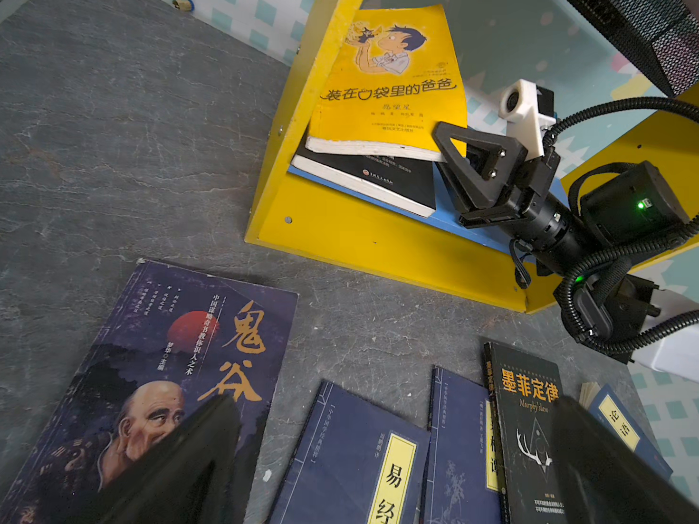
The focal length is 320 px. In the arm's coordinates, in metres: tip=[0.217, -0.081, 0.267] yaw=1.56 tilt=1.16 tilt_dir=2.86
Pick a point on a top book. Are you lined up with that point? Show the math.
Top book: pixel (393, 91)
Where the gripper would land, going straight down: (229, 457)
Offset right in the picture ≈ 0.039 m
Offset up in the picture ≈ 0.260 m
Picture right, in the arm's axes = (cos(yaw), sin(yaw)) = (cos(1.56), sin(1.56)) = (0.011, 1.000)
Picture up, in the arm's axes = (-sin(yaw), cos(yaw)) = (-1.000, 0.011)
Move = offset right × picture right + offset up × picture up = 0.039 × (0.011, 1.000) + 0.260 × (-1.000, 0.011) = (-0.260, 0.042) m
Target = tip + move = (0.217, -0.081) + (-0.260, 0.042) = (-0.043, -0.039) m
Length of the move = √((-0.260)² + 0.042²) = 0.263 m
Lined up (within 0.02 m)? 0.263 ≥ 0.02, so no
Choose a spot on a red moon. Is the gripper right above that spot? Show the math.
Red moon: pixel (184, 332)
Where the gripper would land, going straight down: (229, 457)
Offset right in the picture ≈ -0.064 m
Offset up in the picture ≈ 0.086 m
Picture right, in the arm's axes = (cos(yaw), sin(yaw)) = (cos(1.56), sin(1.56)) = (0.011, 1.000)
Picture up, in the arm's axes = (-sin(yaw), cos(yaw)) = (-1.000, 0.011)
Move = offset right × picture right + offset up × picture up = -0.064 × (0.011, 1.000) + 0.086 × (-1.000, 0.011) = (-0.087, -0.063) m
Target = tip + move = (0.217, -0.081) + (-0.087, -0.063) = (0.130, -0.144) m
Length of the move = √((-0.087)² + (-0.063)²) = 0.107 m
Lined up (within 0.02 m)? 0.107 ≥ 0.02, so no
